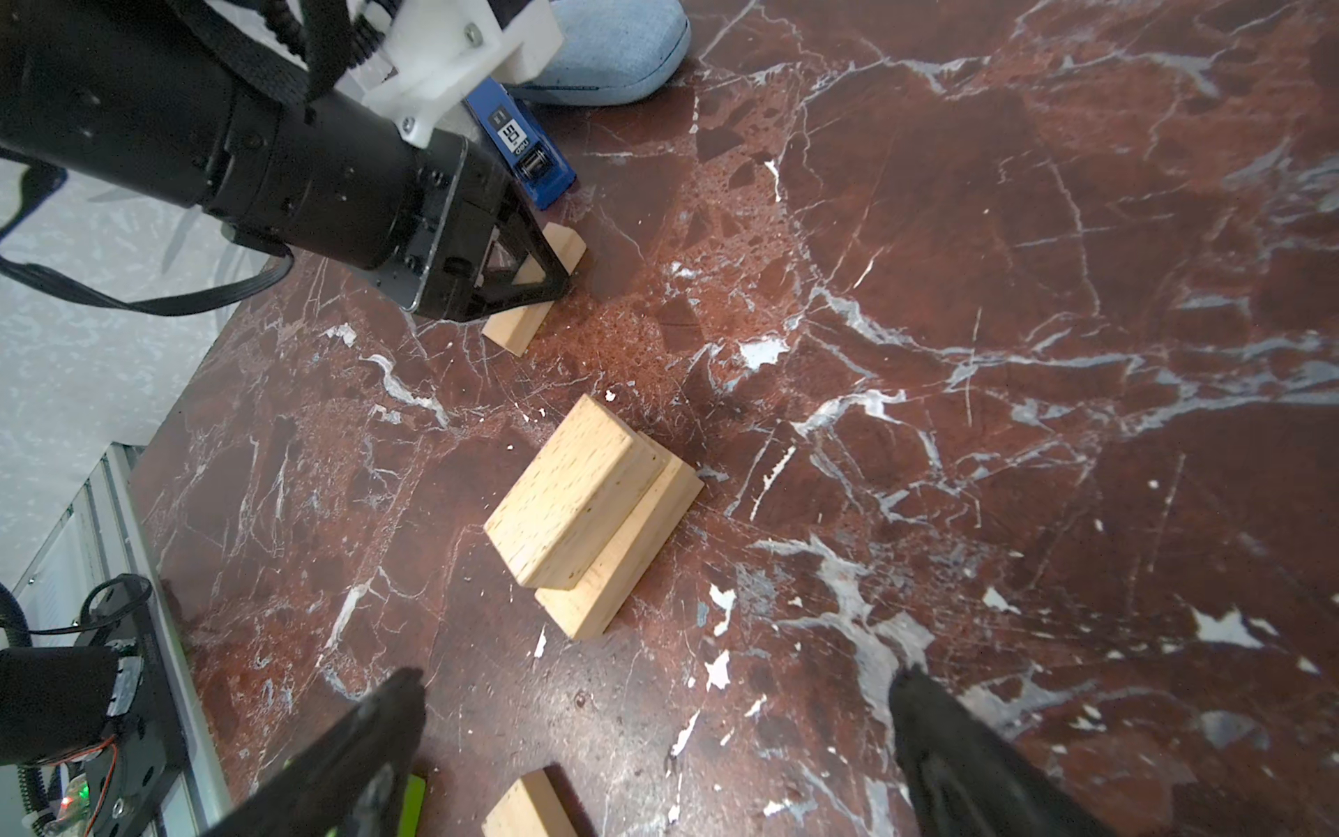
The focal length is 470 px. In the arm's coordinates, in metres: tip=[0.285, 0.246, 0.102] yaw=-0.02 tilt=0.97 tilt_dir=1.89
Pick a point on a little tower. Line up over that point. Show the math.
Little tower: at (581, 501)
Where the gripper would land: (760, 671)
Error right in the image ≈ -0.040 m
Error up in the image ≈ 0.050 m
Image right, in the arm's axes = (cos(yaw), sin(yaw)) = (cos(-0.02), sin(-0.02)) = (1.000, -0.020)
Image up, in the arm's axes = (-sin(yaw), cos(yaw)) = (0.020, 1.000)
Move = error right × image right + error up × image up = -0.040 × (1.000, -0.020) + 0.050 × (0.020, 1.000) = (-0.039, 0.051) m
Goal = tip + move = (0.285, 0.246) + (-0.039, 0.051) = (0.246, 0.297) m
Distance to move = √((-0.039)² + 0.051²) = 0.064 m
Lined up before the move (within 0.02 m)? 0.064 ≥ 0.02, so no
